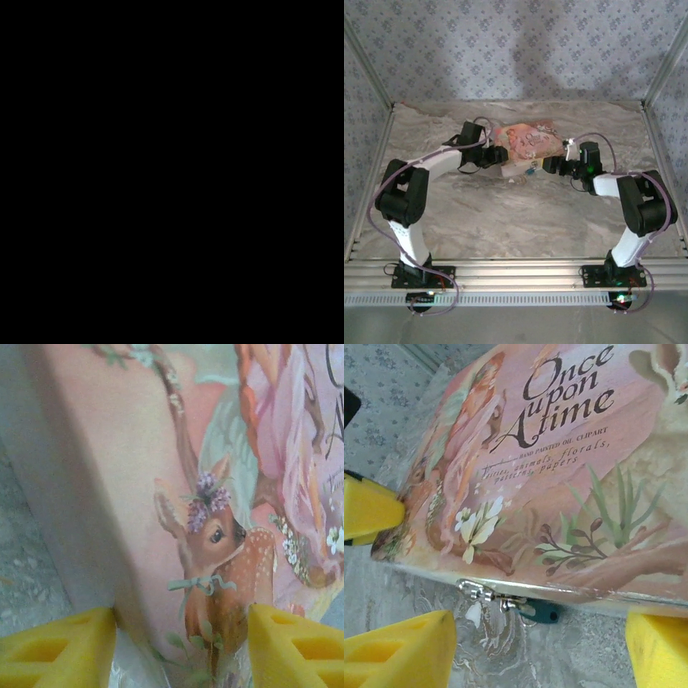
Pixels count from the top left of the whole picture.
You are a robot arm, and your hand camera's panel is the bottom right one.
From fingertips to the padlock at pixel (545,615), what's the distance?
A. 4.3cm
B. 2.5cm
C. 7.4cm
C. 7.4cm

